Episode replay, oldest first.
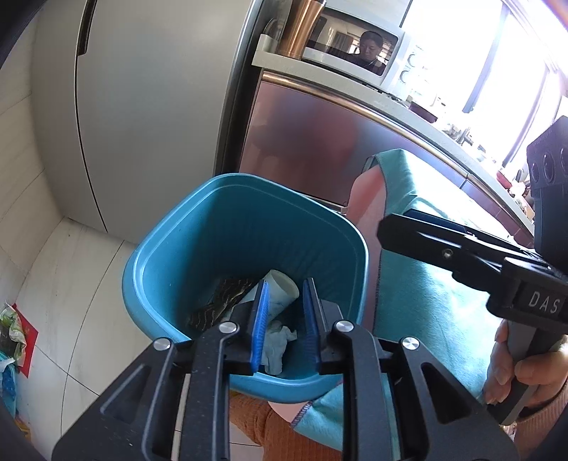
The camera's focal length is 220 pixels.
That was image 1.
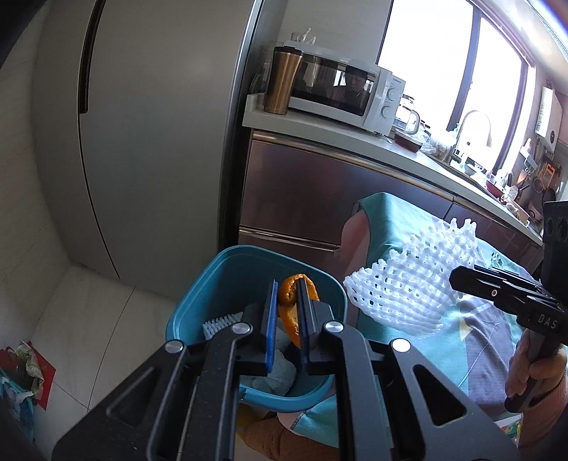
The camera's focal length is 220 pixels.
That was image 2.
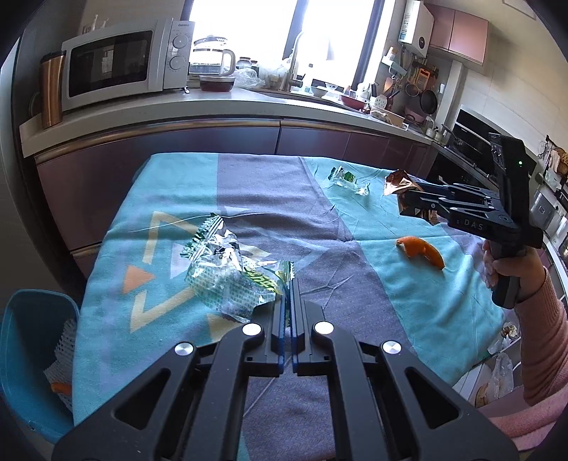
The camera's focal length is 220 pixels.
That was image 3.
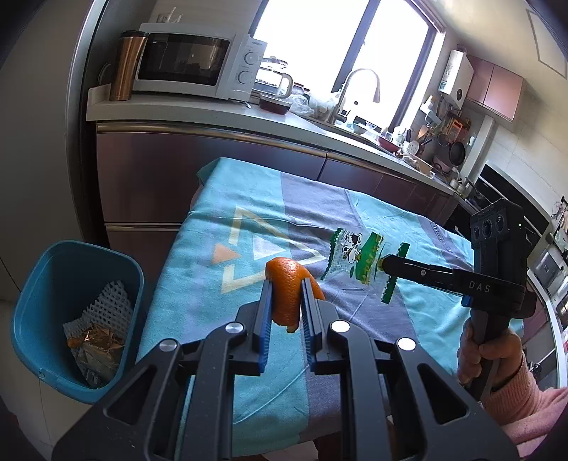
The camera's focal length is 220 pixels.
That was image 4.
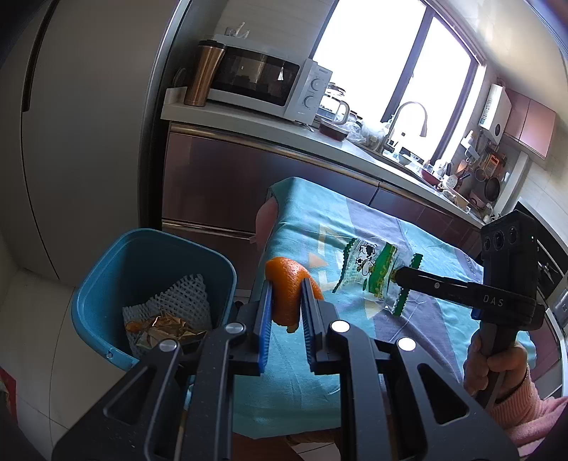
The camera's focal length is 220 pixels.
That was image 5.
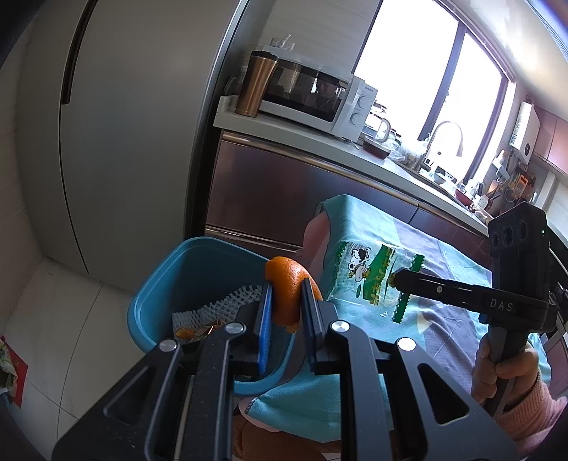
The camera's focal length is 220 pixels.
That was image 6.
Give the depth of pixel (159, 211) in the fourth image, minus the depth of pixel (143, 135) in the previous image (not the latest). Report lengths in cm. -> 17.4 cm
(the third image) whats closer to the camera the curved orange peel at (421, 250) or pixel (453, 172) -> the curved orange peel at (421, 250)
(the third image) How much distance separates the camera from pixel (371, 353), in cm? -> 7.0 cm
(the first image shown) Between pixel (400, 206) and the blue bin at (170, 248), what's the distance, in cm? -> 27.2 cm
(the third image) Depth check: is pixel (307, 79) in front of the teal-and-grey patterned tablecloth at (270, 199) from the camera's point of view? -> nope
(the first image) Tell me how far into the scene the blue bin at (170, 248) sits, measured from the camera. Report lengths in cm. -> 18.8 cm
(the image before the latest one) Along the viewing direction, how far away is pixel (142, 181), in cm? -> 48.2 cm
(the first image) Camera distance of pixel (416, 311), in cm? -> 13.2 cm
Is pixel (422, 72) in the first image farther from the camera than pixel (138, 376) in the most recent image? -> yep
